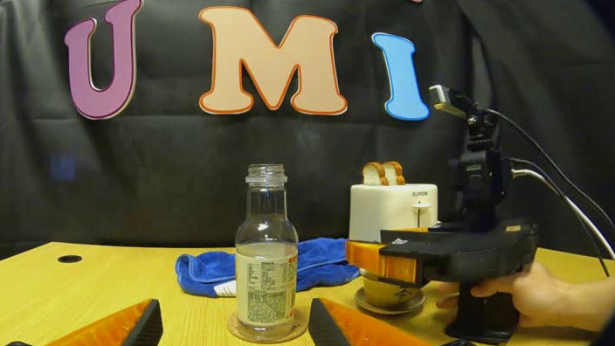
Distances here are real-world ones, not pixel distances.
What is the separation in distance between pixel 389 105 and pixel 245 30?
44.8 cm

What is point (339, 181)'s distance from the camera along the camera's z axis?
708mm

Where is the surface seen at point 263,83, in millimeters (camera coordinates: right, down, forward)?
(-95, -242, 627)

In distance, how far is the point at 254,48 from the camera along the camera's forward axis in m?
0.615

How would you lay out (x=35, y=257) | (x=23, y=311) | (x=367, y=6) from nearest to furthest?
1. (x=23, y=311)
2. (x=35, y=257)
3. (x=367, y=6)

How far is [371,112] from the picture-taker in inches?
29.18

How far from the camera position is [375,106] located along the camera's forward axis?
0.745m

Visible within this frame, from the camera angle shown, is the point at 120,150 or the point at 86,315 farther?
the point at 120,150

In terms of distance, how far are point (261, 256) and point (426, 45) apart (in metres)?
0.963

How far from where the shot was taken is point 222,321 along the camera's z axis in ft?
0.983

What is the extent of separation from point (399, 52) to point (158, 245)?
945mm

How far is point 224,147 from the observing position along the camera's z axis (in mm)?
621

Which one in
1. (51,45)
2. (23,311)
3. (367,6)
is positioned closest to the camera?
(23,311)

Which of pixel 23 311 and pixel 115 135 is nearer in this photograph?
pixel 23 311

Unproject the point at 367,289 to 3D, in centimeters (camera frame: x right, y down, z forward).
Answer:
(8.6, 16.6, 32.9)

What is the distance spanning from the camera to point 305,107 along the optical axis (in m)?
0.667

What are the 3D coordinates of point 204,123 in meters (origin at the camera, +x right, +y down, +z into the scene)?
(-0.231, -0.132, 0.602)

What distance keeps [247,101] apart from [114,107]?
313 millimetres

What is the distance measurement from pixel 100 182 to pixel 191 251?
300 mm

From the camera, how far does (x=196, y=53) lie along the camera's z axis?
581 millimetres

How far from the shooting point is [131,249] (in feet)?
1.871

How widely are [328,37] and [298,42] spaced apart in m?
0.097
